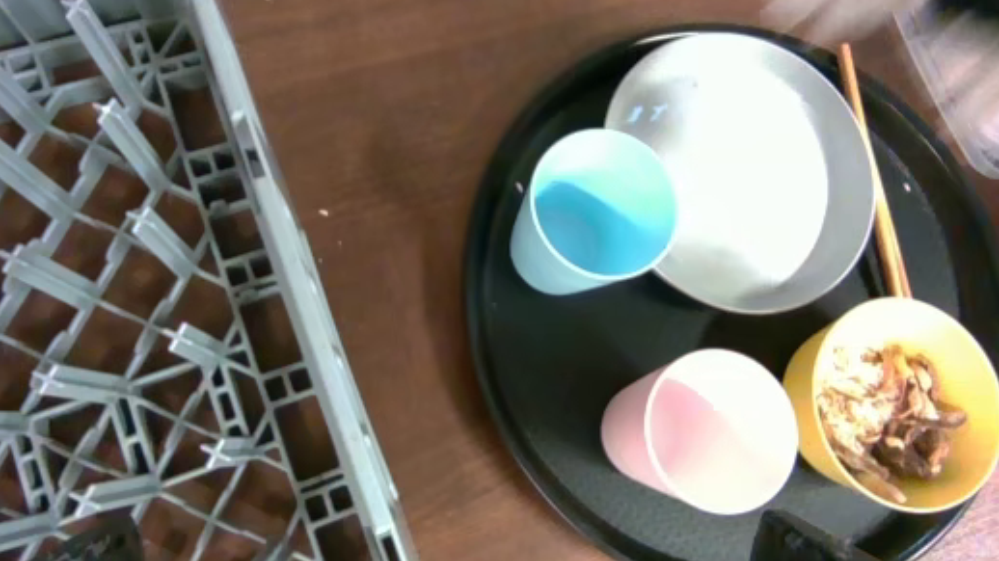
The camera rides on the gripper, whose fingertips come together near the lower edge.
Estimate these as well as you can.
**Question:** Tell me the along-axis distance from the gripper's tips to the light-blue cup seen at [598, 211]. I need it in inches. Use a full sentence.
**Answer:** Ignoring sideways offset, the light-blue cup seen at [598, 211] is ahead of the fingertips along the gripper's pointing direction by 11 inches.

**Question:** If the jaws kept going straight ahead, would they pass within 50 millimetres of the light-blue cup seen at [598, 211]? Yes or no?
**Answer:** no

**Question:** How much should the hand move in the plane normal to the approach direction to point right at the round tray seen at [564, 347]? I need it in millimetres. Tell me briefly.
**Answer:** Go 67 millimetres to the right and 106 millimetres down.

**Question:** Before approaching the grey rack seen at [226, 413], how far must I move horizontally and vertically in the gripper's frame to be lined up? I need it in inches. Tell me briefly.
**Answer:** Move 5 inches to the left and 5 inches down.

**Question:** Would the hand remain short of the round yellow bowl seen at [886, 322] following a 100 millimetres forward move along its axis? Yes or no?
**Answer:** yes

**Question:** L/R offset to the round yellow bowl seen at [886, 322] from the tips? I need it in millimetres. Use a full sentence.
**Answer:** Lining my fingers up with the round yellow bowl seen at [886, 322] takes a sideways move of 263 millimetres to the right.

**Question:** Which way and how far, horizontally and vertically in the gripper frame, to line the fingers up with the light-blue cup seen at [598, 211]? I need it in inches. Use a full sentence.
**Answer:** The gripper should go 3 inches to the right and 1 inch down.

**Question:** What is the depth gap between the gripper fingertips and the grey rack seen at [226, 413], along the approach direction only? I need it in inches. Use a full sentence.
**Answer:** Along the tool axis, the grey rack seen at [226, 413] sits beyond the tool tip by 8 inches.

